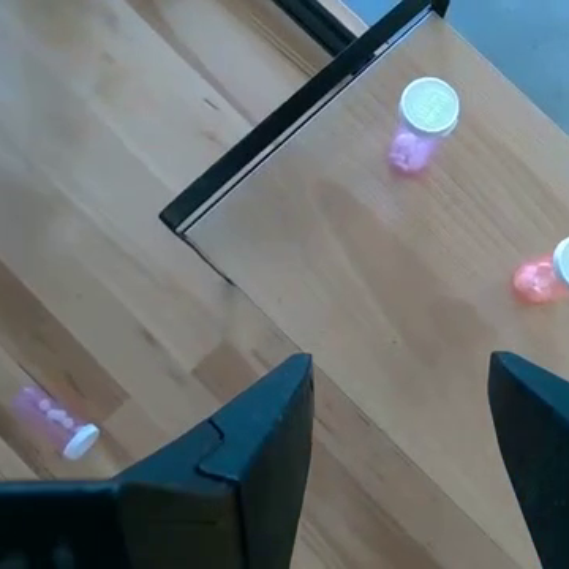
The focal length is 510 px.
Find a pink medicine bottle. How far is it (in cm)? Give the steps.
Location: (430, 101)
Opposite edges: (400, 121), (451, 132)
Apparent size = sqrt((451 - 400)**2 + (132 - 121)**2) = 52 px
Real size ~ 2.4 cm
Depth = focal length * real size / apparent size = 510 * 2.4 / 52 = 23.5 cm
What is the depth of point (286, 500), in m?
0.079
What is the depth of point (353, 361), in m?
0.270
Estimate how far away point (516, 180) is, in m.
0.294
